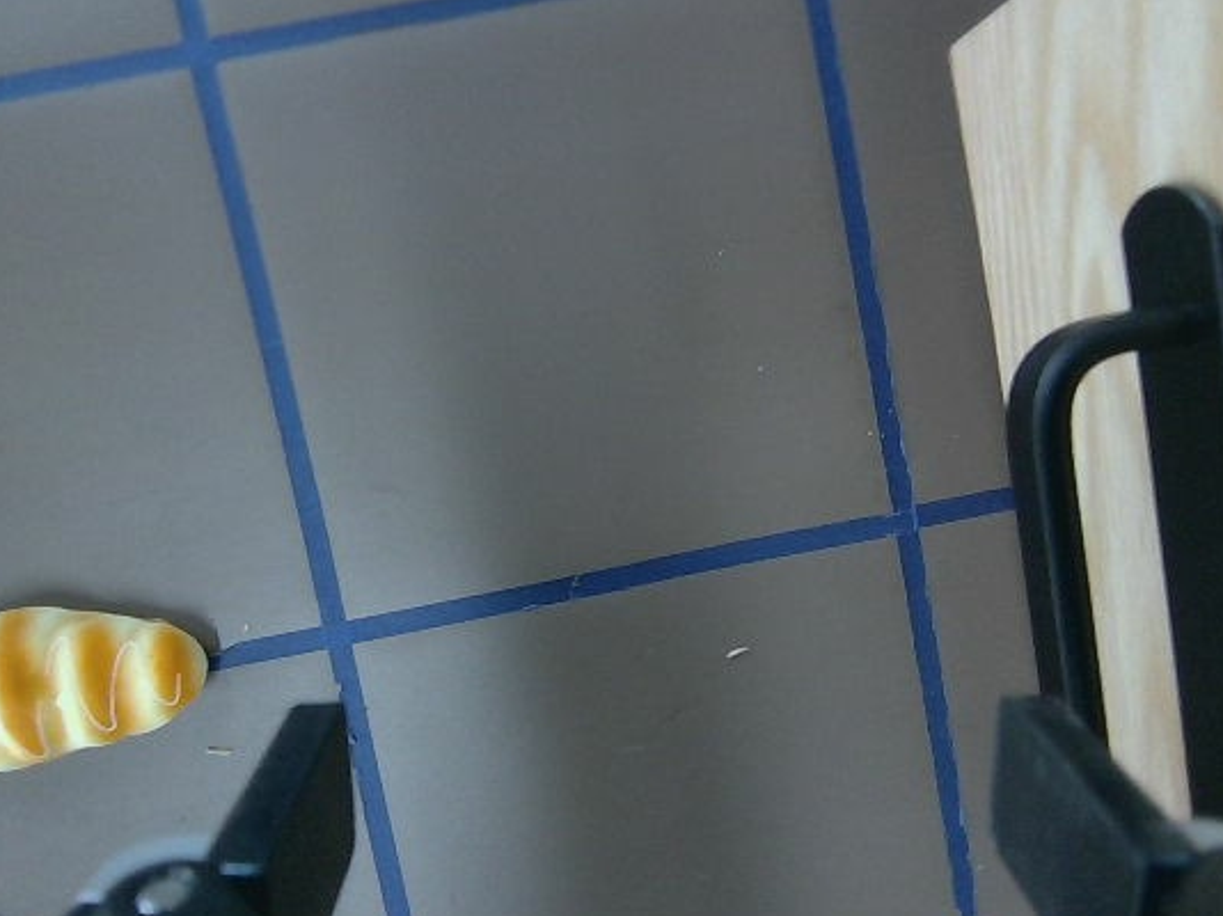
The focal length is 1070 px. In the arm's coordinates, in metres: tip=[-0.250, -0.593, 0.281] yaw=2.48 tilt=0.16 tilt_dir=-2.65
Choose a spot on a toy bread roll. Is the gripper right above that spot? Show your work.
Toy bread roll: pixel (26, 690)
Where the gripper would land: (594, 522)
Offset right in the image ≈ -0.213 m
Offset up in the image ≈ -0.055 m
Image right, in the arm's axes = (cos(yaw), sin(yaw)) = (cos(2.48), sin(2.48)) = (-0.789, 0.614)
Image up, in the arm's axes = (-sin(yaw), cos(yaw)) = (-0.614, -0.789)
Move = offset right × image right + offset up × image up = -0.213 × (-0.789, 0.614) + (-0.055) × (-0.614, -0.789) = (0.202, -0.087) m
Target = tip + move = (-0.250, -0.593) + (0.202, -0.087) = (-0.048, -0.680) m
Length of the move = √(0.202² + (-0.087)²) = 0.220 m
Lined up (within 0.02 m)? 0.220 ≥ 0.02, so no
